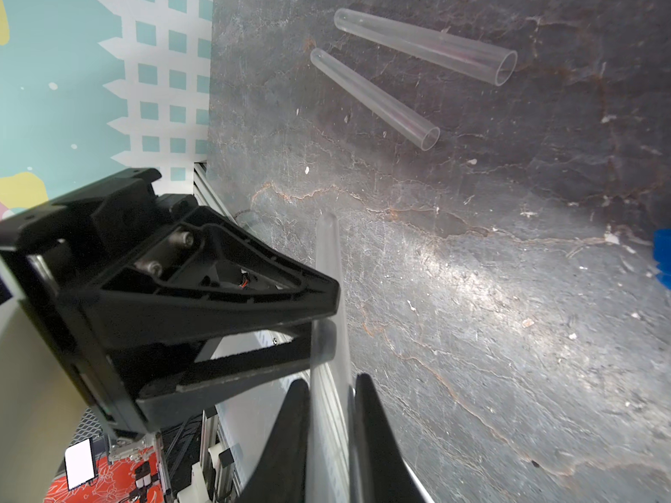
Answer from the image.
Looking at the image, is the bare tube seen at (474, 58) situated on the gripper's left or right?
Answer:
Right.
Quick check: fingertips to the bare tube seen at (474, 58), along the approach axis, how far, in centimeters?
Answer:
Approximately 12.4 cm.
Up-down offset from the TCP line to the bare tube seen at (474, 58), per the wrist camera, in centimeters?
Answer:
9.9 cm up.
